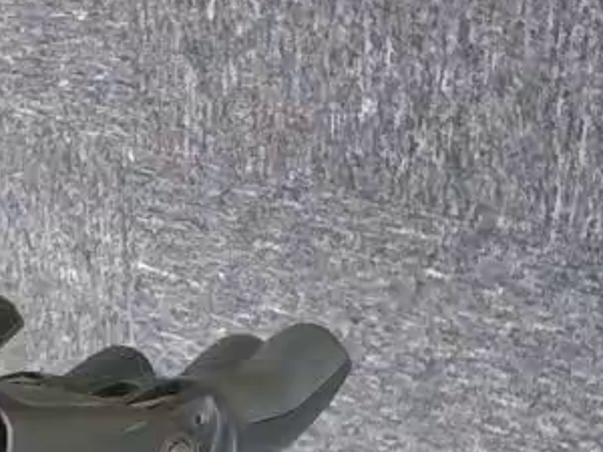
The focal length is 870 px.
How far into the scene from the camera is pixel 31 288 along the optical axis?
0.917 metres

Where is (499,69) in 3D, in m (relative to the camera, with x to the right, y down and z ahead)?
(0.127, -0.105, 0.615)

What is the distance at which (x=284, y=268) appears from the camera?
756 millimetres

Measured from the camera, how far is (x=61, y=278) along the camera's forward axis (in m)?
0.889

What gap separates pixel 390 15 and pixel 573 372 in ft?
0.931

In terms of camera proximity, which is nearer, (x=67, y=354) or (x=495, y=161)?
(x=495, y=161)

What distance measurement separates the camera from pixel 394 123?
661mm

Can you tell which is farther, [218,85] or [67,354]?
[67,354]

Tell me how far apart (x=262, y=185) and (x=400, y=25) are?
181 mm

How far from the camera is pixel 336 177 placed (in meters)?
0.700

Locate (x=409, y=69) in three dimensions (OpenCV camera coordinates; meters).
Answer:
(0.073, -0.112, 0.642)

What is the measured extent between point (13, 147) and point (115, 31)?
0.196 meters

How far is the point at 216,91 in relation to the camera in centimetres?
72.1

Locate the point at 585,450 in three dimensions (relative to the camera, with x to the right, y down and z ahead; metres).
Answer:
(0.198, 0.161, 0.697)

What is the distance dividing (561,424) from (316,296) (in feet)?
0.659

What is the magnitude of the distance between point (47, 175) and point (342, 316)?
1.065 feet

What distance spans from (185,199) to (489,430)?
306 mm

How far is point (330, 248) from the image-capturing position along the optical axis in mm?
727

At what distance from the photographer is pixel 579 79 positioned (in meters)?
0.595

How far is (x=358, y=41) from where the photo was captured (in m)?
0.650
